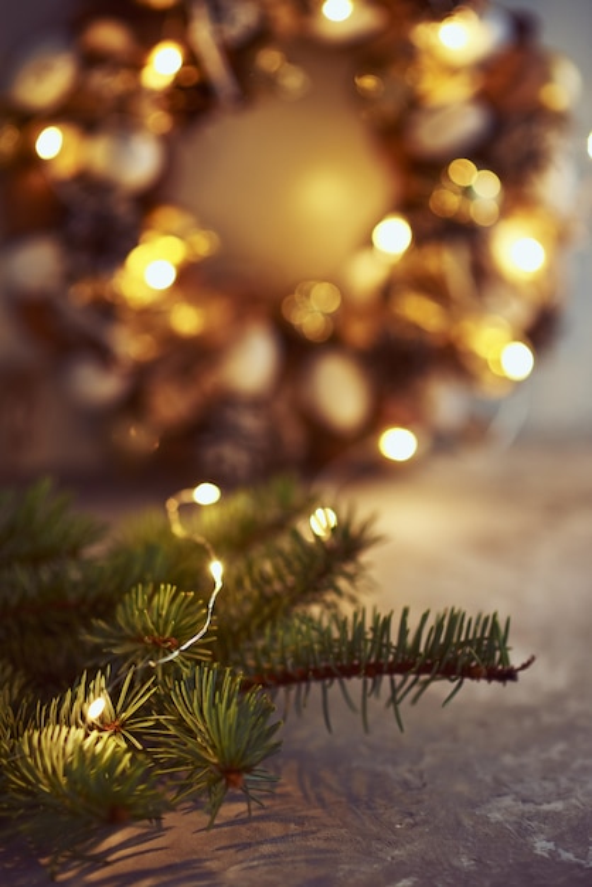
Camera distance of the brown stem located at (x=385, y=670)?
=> 56.0 cm
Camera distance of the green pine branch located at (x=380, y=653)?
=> 56.0 cm
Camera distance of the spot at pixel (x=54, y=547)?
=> 63.8 cm
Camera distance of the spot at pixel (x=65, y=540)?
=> 64.1 cm
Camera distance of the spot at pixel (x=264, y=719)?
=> 53.3 cm
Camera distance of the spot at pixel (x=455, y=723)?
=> 64.9 cm
